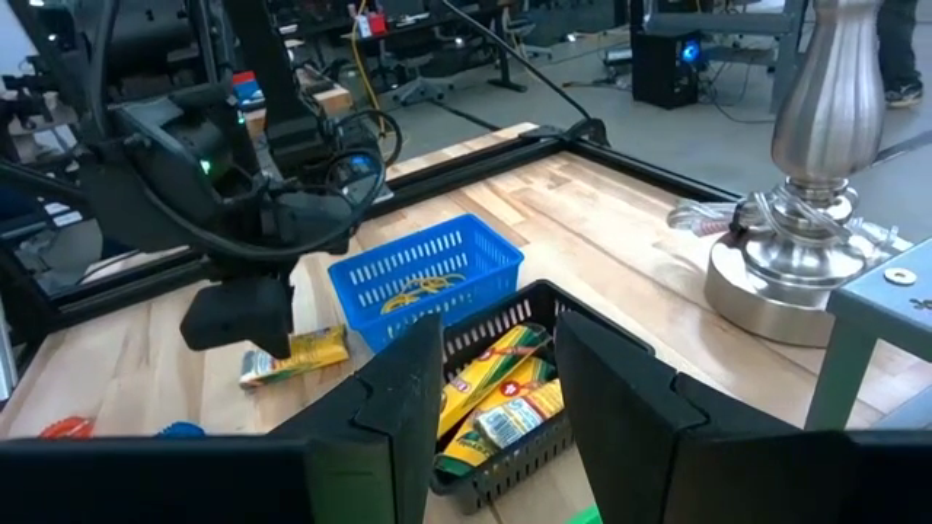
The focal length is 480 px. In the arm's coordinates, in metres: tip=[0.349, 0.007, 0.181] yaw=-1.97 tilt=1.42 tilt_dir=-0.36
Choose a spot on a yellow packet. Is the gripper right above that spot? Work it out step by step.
Yellow packet: at (526, 336)
Spot straight below the gripper: below the image
Error right in the image ≈ -0.002 m
Error up in the image ≈ 0.179 m
Image right, in the arm's axes = (cos(yaw), sin(yaw)) = (cos(-1.97), sin(-1.97)) = (-0.389, -0.921)
Image up, in the arm's axes = (-sin(yaw), cos(yaw)) = (0.921, -0.389)
Move = error right × image right + error up × image up = -0.002 × (-0.389, -0.921) + 0.179 × (0.921, -0.389) = (0.166, -0.068) m
New position = tip + move = (0.349, 0.007) + (0.166, -0.068) = (0.515, -0.061) m
Distance to move = √(0.166² + (-0.068)²) = 0.179 m
Lined up (within 0.02 m)? 0.179 ≥ 0.02, so no
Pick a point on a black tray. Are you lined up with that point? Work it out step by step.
Black tray: at (535, 304)
Spot straight below the gripper: below the image
Error right in the image ≈ 0.009 m
Error up in the image ≈ 0.215 m
Image right, in the arm's axes = (cos(yaw), sin(yaw)) = (cos(-1.97), sin(-1.97)) = (-0.389, -0.921)
Image up, in the arm's axes = (-sin(yaw), cos(yaw)) = (0.921, -0.389)
Move = error right × image right + error up × image up = 0.009 × (-0.389, -0.921) + 0.215 × (0.921, -0.389) = (0.195, -0.092) m
New position = tip + move = (0.349, 0.007) + (0.195, -0.092) = (0.544, -0.085) m
Distance to move = √(0.195² + (-0.092)²) = 0.216 m
Lined up (within 0.02 m)? 0.216 ≥ 0.02, so no
